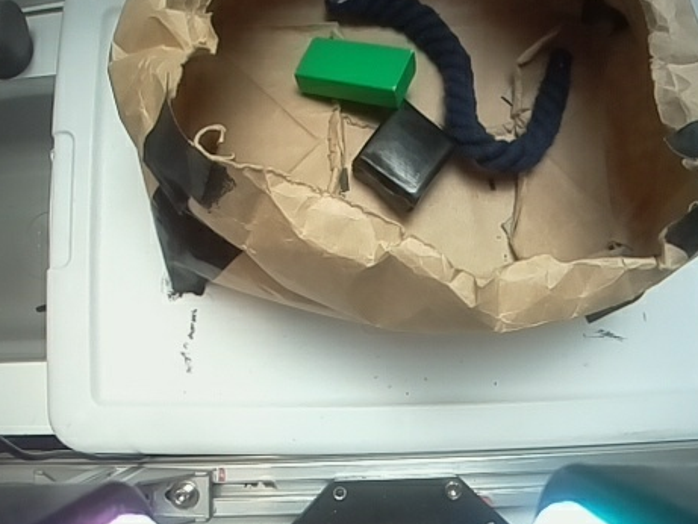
(1) If a depth cutoff kept only the closer of the green block near (353, 71) and the round brown paper nest near (371, 276), would the green block near (353, 71) be kept?
Solution: no
(2) Suppose the image is a map with north at the top. Is the round brown paper nest near (371, 276) north of the green block near (353, 71)?
Solution: no
